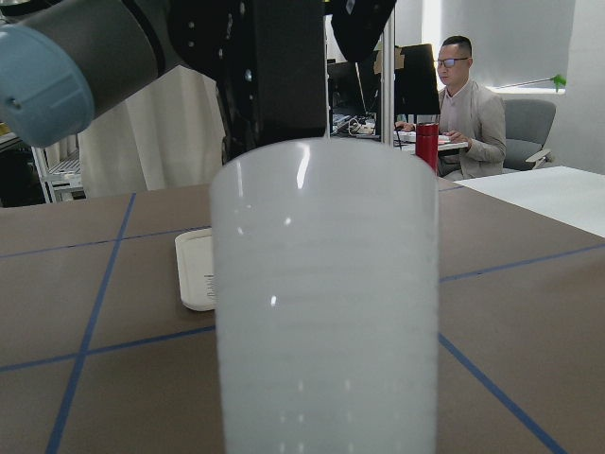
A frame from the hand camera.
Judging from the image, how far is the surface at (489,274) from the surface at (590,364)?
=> 0.207 metres
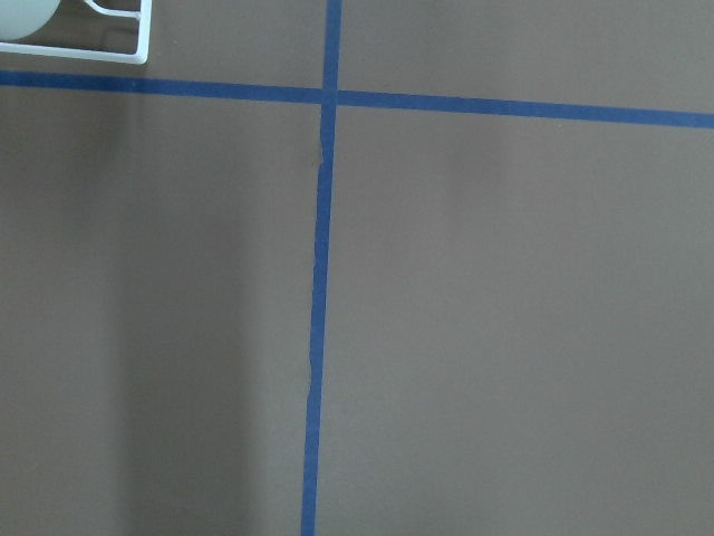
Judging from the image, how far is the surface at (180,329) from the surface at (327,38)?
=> 0.219 metres
